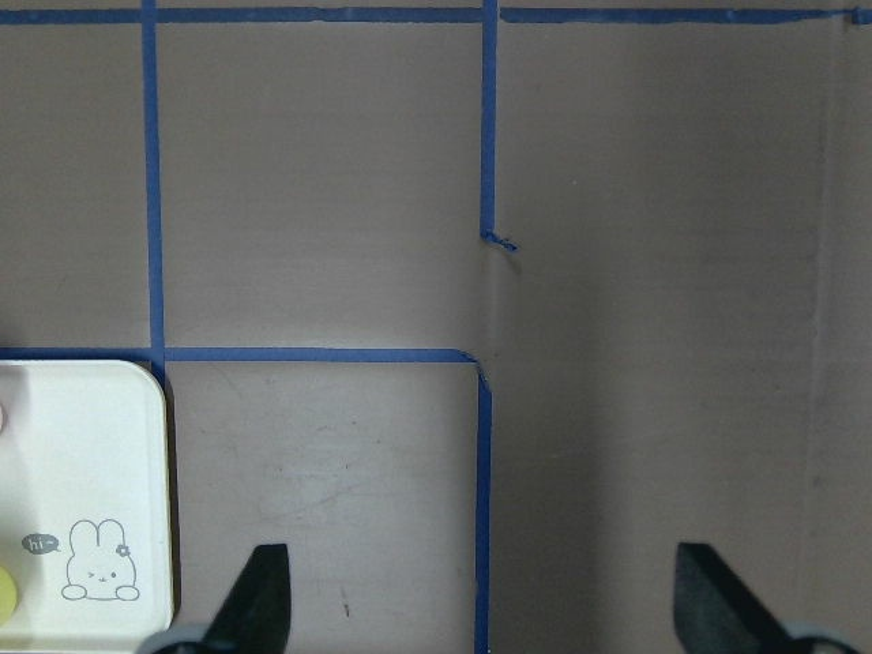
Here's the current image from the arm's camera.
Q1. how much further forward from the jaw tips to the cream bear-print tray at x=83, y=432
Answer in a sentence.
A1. In the pointing direction, the distance still to close between the jaws and the cream bear-print tray at x=83, y=432 is 30.2 centimeters.

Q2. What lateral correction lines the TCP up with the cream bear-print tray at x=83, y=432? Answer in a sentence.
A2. The TCP must translate sideways to align with the cream bear-print tray at x=83, y=432, by 27.6 centimeters to the left.

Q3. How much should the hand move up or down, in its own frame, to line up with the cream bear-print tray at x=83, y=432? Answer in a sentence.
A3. For the arm to point straight at the cream bear-print tray at x=83, y=432, its up/down shift in the tool frame is 5.1 centimeters down.

